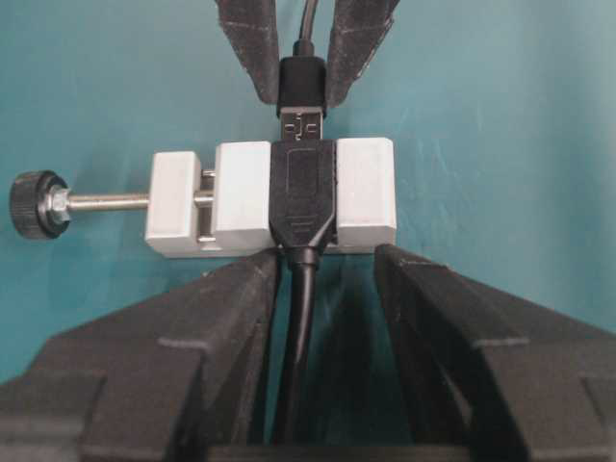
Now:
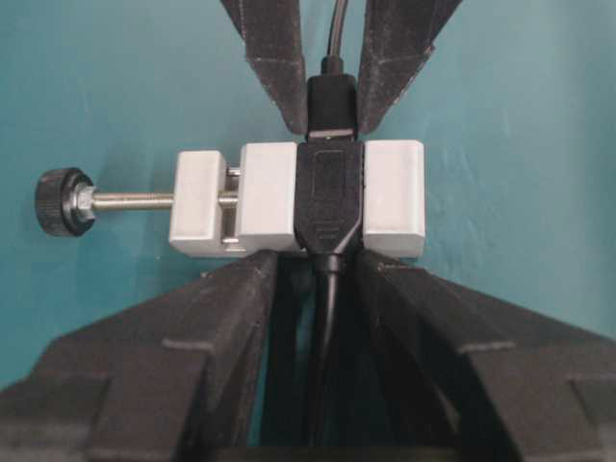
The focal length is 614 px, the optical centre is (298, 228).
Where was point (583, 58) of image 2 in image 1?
[549, 55]
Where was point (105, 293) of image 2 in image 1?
[80, 293]
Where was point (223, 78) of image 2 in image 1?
[199, 82]
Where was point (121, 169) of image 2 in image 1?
[97, 172]
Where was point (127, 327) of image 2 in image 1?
on the gripper
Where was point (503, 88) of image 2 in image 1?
[473, 85]
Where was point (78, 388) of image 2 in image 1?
on the gripper
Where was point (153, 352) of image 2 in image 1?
on the gripper
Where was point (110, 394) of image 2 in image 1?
on the gripper
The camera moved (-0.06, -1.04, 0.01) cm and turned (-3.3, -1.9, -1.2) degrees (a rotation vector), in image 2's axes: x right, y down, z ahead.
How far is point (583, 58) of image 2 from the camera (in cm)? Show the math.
In image 1: (549, 55)
Lens distortion: small
Without the rotation = (549, 55) rotated by (3.3, 1.9, 1.2) degrees = (582, 19)
Shift in y = 19 − 58 = -39 px
Pixels from centre = 19 − 228 = -209 px
Depth = (focal length × move down − pixels from centre × move ahead) ÷ shift = (614 × (-1.04) − (-209) × 0.01) ÷ (-39) = (-638.56 − (-2.09)) ÷ (-39) = -636.47 ÷ (-39) = 16.3 cm
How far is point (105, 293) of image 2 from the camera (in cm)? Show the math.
In image 1: (80, 293)
Lens distortion: small
Without the rotation = (80, 293) rotated by (3.3, 1.9, 1.2) degrees = (103, 253)
Shift in y = 253 − 293 = -40 px
Pixels from centre = 253 − 228 = 25 px
Depth = (focal length × move down − pixels from centre × move ahead) ÷ shift = (614 × (-1.04) − 25 × 0.01) ÷ (-40) = (-638.56 − 0.25) ÷ (-40) = -638.81 ÷ (-40) = 16.0 cm
